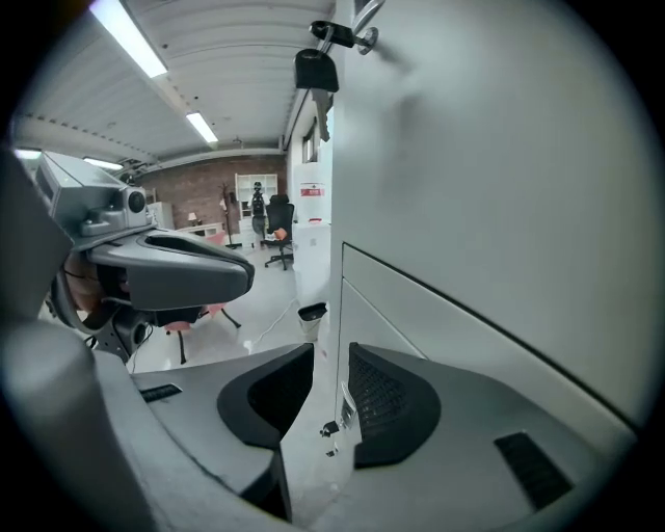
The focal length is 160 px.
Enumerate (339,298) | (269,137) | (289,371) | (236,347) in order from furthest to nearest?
1. (269,137)
2. (236,347)
3. (339,298)
4. (289,371)

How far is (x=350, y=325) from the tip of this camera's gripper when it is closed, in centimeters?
3.6

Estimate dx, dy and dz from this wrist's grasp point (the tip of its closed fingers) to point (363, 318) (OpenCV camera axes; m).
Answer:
(0.031, -0.011, 0.012)

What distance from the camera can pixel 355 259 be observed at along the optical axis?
10.7cm

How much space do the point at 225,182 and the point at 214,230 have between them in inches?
47.39

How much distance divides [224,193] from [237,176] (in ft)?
1.734

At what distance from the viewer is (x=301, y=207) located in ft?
3.900

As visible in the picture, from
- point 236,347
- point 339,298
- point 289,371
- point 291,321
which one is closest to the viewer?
point 289,371

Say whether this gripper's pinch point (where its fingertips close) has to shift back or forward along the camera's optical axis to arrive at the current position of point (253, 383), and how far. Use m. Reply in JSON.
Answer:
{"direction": "back", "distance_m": 0.055}

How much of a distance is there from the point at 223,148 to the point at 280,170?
1.510 m

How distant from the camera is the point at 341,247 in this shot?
12.7 cm

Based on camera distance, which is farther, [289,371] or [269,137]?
[269,137]

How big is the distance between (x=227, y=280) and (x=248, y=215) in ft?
13.930

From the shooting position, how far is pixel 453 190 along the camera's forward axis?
0.039m

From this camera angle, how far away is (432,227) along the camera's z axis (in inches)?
1.95

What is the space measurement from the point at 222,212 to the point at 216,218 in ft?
0.754

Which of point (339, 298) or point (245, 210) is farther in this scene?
point (245, 210)

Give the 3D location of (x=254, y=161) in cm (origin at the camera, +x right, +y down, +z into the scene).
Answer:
(-193.1, -253.1, 319.2)

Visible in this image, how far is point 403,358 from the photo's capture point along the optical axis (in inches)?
2.94

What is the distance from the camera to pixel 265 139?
299.0 cm

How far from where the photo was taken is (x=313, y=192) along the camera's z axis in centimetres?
112.8

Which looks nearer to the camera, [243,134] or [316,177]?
[316,177]

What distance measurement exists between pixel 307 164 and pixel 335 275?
1.235 metres

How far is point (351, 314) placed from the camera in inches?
5.20

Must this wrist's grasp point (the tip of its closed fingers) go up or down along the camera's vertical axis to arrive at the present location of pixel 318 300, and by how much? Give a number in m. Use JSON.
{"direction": "down", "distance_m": 0.278}

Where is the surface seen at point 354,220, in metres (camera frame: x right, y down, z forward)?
(0.015, -0.029, 0.102)

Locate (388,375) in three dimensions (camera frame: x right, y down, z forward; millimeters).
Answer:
(26, 52, 63)
